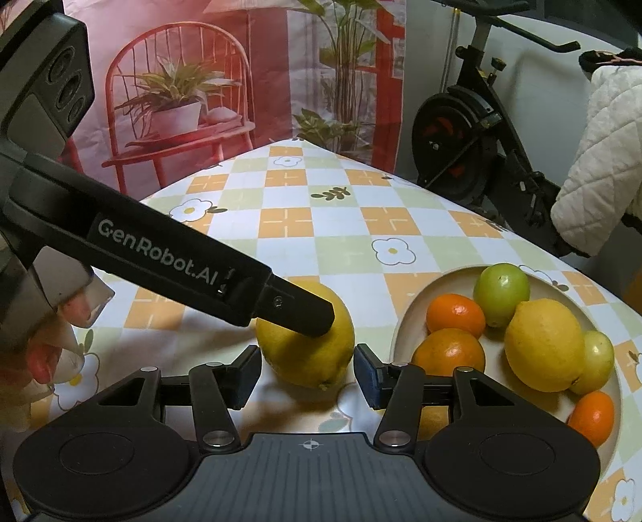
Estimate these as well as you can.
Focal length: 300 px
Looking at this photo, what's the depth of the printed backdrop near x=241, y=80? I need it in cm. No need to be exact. 68 centimeters
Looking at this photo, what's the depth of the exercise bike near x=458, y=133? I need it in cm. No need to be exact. 92 centimeters
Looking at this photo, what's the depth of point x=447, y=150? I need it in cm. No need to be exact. 101 centimeters
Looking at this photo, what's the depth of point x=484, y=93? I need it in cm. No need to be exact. 75 centimeters
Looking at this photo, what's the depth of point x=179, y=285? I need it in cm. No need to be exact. 8 centimeters
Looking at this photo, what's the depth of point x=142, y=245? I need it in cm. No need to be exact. 7 centimeters
